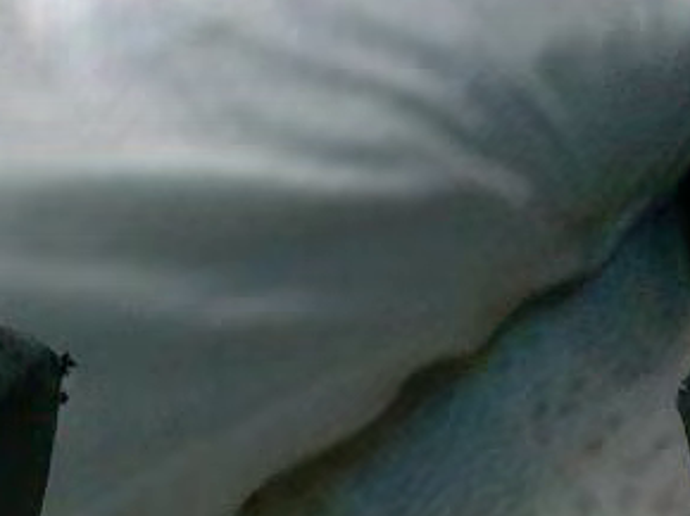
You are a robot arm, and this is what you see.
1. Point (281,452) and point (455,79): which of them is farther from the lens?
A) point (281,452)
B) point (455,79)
B
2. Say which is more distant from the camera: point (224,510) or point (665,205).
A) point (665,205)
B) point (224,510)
A
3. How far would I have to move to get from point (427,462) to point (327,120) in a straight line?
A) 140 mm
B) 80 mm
A
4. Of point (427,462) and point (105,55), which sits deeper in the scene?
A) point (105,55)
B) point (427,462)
B
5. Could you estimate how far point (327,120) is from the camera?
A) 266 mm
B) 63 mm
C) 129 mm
A
